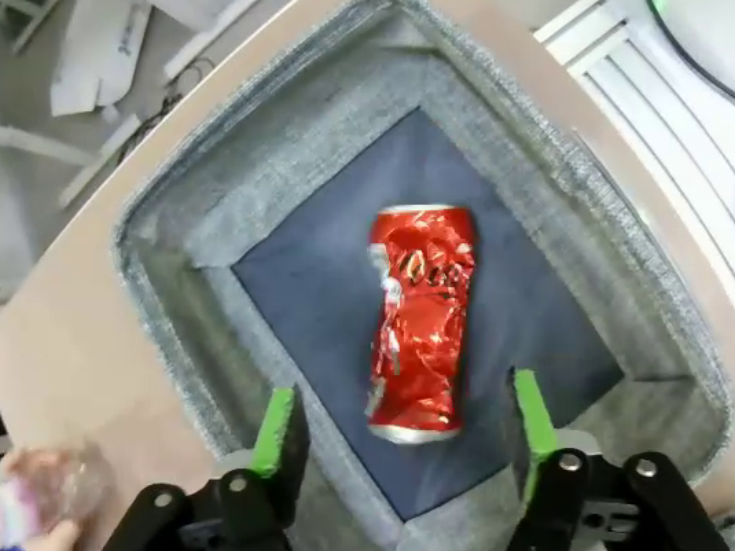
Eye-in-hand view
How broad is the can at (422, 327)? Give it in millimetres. It measures about 46 mm.
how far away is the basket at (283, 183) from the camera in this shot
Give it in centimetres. It's roughly 31.2 cm from the lens.
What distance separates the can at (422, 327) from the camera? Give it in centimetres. 24.8 cm or so.
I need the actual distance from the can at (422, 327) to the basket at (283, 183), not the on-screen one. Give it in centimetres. Estimated: 13.0 cm.
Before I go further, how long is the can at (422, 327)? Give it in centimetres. Around 11.9 cm, longest side.
